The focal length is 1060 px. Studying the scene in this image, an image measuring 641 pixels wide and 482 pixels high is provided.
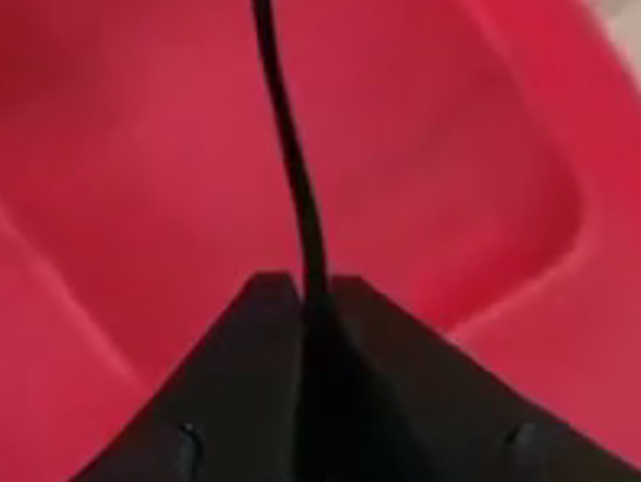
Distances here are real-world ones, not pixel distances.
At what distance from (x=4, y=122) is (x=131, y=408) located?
0.234 ft

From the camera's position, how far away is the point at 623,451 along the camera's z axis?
7.63 inches

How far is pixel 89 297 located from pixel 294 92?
0.07 meters

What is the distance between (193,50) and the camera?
0.22 metres

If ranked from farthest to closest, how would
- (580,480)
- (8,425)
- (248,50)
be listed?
1. (248,50)
2. (8,425)
3. (580,480)

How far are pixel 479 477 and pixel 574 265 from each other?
0.18m

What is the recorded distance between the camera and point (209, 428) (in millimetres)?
72

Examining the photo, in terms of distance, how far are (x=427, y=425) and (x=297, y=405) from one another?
1.0cm

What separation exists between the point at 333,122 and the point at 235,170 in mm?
24

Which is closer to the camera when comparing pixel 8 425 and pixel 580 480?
pixel 580 480

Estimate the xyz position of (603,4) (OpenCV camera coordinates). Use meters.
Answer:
(0.059, -0.050, 0.223)

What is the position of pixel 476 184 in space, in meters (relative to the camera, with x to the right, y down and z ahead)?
(0.033, -0.013, 0.235)

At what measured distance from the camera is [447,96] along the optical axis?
22.7 centimetres

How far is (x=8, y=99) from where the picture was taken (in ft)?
0.72

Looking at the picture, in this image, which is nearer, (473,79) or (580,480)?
(580,480)

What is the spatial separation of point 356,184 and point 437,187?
0.70 inches

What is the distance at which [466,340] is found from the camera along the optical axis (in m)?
0.24

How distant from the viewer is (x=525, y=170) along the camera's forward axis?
0.768ft

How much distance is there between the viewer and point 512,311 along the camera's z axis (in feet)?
0.80

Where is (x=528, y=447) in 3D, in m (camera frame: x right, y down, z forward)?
(0.013, 0.013, 0.072)

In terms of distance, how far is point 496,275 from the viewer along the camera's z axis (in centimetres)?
24.3

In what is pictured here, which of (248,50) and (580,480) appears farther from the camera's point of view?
(248,50)

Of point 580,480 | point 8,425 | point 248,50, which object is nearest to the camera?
point 580,480
